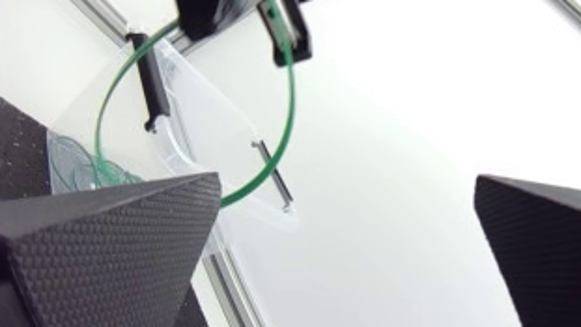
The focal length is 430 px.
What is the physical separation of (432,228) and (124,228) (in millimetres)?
589

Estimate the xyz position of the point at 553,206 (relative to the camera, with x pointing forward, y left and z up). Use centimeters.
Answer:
(6.7, -4.7, -1.0)

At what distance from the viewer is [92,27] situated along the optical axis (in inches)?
28.36

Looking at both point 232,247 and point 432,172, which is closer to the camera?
point 432,172

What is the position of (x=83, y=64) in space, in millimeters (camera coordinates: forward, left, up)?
(627, 344, 144)

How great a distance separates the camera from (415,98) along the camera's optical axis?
67.9 cm

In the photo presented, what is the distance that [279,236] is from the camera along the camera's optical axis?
0.692 meters

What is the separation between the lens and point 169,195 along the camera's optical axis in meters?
0.084

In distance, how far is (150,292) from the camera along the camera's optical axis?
0.079 meters

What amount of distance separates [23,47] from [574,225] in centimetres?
60.1

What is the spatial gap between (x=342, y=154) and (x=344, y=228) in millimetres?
126

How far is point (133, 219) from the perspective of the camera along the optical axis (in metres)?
0.072

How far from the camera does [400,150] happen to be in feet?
2.169

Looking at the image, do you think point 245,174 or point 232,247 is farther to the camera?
point 232,247

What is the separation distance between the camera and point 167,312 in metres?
0.087

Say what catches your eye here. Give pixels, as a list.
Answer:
- cable tie (99,127)

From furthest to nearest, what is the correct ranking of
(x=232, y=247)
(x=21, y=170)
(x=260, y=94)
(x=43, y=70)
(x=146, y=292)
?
1. (x=260, y=94)
2. (x=232, y=247)
3. (x=43, y=70)
4. (x=21, y=170)
5. (x=146, y=292)

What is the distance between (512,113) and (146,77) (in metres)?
0.538
